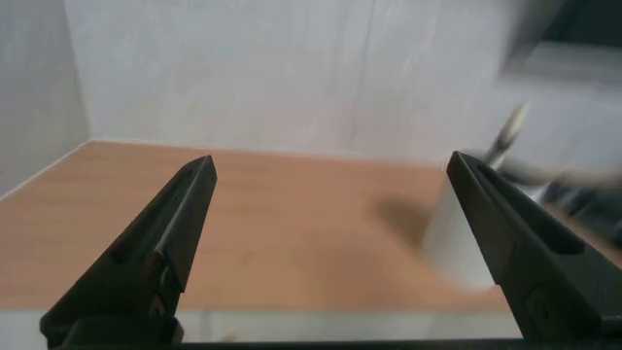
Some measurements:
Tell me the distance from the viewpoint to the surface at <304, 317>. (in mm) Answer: 485 mm
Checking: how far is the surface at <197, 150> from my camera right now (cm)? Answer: 93.2 cm
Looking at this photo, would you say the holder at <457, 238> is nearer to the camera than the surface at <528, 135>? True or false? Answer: true
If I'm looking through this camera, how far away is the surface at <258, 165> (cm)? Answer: 89.7 cm
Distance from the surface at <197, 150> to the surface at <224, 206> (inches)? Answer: 12.9 in
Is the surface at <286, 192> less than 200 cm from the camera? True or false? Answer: true
